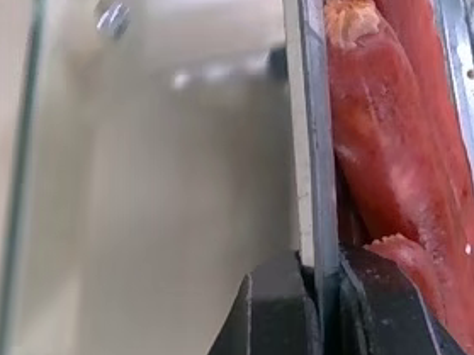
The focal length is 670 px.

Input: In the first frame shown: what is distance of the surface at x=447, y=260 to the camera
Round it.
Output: 0.11 metres.
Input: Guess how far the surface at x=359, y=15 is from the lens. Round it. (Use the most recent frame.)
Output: 0.10 metres.
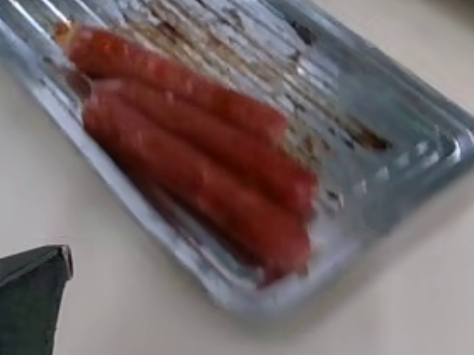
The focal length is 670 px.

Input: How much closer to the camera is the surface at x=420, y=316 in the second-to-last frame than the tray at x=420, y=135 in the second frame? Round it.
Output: 0.22 metres.
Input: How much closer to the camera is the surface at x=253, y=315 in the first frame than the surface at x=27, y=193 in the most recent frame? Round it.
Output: 0.19 metres.
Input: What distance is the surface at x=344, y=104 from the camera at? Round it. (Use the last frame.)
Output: 0.30 metres.
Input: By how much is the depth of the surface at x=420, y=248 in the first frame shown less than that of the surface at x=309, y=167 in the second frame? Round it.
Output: 0.17 metres.
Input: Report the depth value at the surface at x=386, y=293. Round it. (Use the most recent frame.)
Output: 0.24 metres.
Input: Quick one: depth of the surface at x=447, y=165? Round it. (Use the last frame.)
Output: 0.27 metres.
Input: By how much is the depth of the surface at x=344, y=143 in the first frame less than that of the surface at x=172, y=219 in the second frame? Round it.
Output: 0.14 metres.
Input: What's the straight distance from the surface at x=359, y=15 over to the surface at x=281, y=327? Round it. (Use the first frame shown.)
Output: 0.05 metres.
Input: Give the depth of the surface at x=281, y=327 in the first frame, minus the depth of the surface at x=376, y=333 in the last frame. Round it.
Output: -0.15 metres.
